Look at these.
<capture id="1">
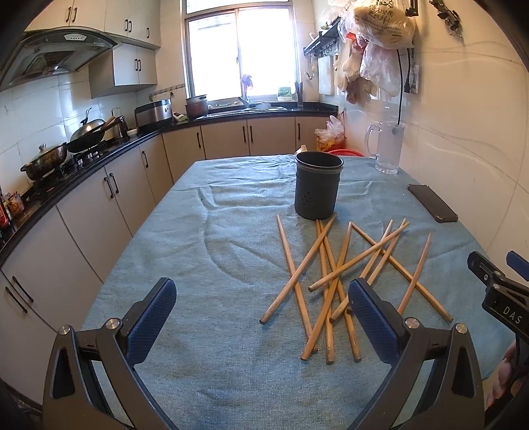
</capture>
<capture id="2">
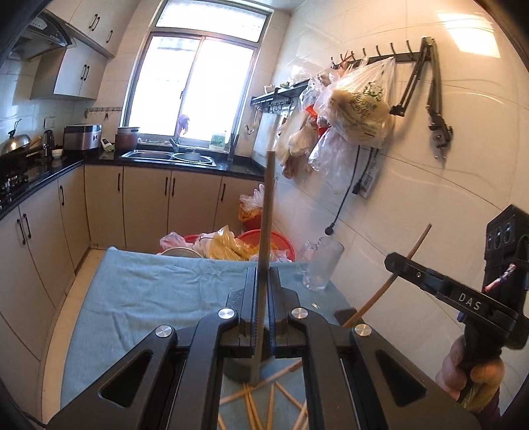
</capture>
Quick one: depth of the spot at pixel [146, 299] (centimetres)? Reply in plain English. Around 37.3 cm.
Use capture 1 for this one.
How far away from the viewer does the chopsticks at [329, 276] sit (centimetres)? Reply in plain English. Close to 21.6 cm.
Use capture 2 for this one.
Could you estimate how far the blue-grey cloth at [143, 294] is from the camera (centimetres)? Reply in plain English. Close to 38.0 cm.
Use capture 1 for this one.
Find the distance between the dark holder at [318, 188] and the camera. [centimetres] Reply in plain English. The camera is 30.8 cm from the dark holder at [318, 188].
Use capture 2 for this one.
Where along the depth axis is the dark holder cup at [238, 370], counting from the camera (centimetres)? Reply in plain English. Somewhere near 25.1 cm.
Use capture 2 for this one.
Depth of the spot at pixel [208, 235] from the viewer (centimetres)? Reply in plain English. Its depth is about 94.0 cm.
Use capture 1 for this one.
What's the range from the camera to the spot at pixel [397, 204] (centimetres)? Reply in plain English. It's 37.1 cm away.
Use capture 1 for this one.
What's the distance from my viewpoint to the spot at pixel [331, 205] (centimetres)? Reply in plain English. Estimated at 33.5 cm.
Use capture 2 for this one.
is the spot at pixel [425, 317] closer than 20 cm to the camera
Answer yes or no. No.
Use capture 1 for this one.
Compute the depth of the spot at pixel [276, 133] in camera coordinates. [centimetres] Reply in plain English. Somewhere near 144.9 cm.
